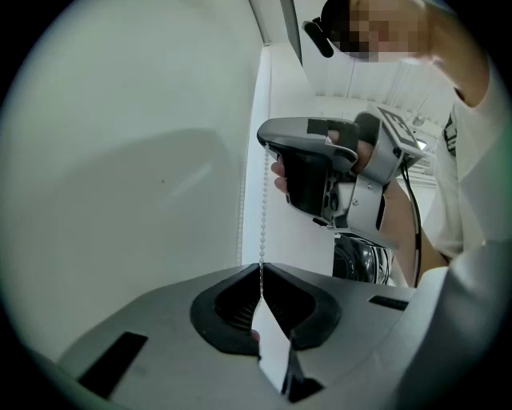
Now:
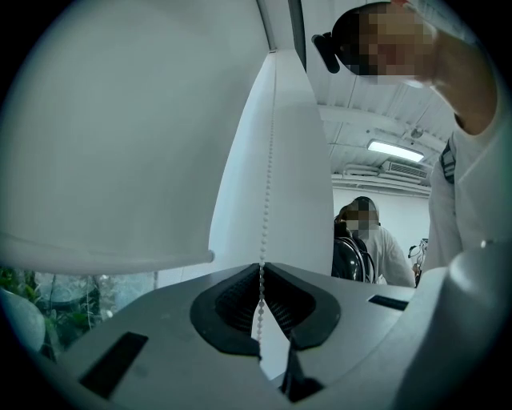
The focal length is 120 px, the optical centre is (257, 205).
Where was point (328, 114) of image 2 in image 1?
[327, 104]
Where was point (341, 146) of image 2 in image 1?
hidden
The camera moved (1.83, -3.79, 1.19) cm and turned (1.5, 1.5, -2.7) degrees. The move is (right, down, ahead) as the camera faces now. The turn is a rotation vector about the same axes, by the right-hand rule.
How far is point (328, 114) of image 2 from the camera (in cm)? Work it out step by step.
Same point in image 1: (327, 104)
Lens distortion: too large to triangulate
Depth by eye ≈ 114.4 cm
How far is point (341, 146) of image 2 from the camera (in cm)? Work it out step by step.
Same point in image 1: hidden, so can't triangulate
Depth by eye ≈ 169.1 cm
